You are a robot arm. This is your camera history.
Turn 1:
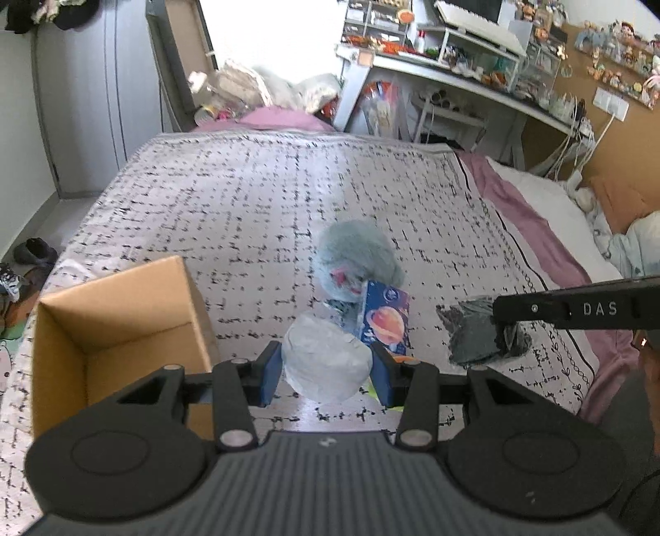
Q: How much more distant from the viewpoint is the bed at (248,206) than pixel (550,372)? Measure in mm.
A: ~162 mm
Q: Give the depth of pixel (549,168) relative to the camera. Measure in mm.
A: ~909 mm
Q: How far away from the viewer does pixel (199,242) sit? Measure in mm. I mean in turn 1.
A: ~390 mm
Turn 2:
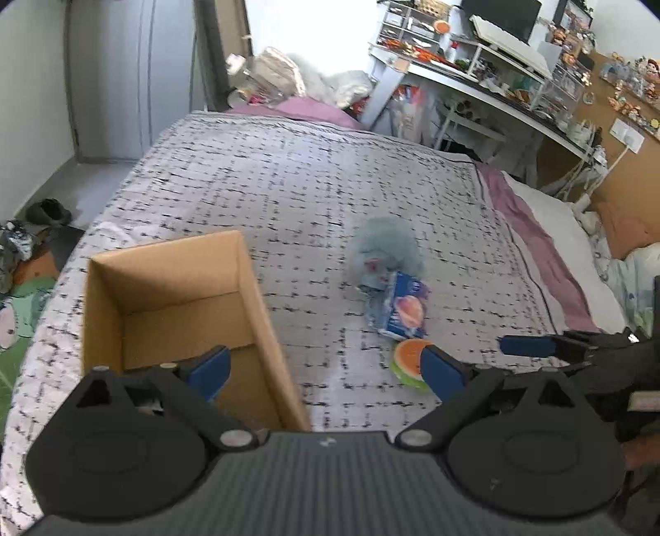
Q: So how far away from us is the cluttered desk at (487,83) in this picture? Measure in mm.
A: ~763 mm
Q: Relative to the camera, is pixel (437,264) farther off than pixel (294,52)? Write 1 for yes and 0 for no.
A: 0
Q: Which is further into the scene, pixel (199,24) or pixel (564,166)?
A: Pixel (564,166)
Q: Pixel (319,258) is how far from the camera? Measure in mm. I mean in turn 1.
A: ~306 mm
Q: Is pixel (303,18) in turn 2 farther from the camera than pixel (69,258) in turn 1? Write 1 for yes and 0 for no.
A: 1
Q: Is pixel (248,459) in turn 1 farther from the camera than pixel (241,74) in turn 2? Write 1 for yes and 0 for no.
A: 0
